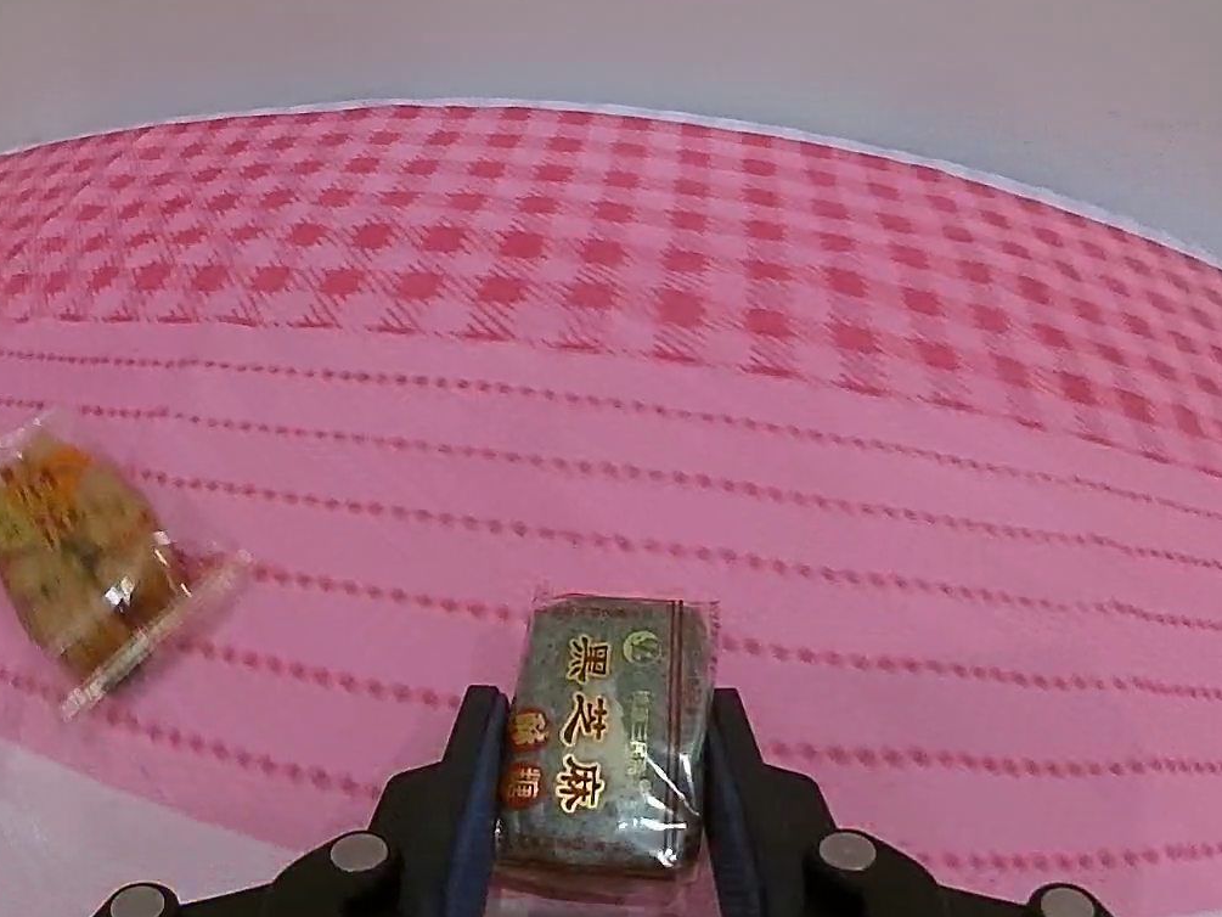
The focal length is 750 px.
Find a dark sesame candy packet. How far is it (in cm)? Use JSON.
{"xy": [611, 743], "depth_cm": 10.5}
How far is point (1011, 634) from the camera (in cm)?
14.4
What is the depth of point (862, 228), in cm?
23.9
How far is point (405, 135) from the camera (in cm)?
27.3
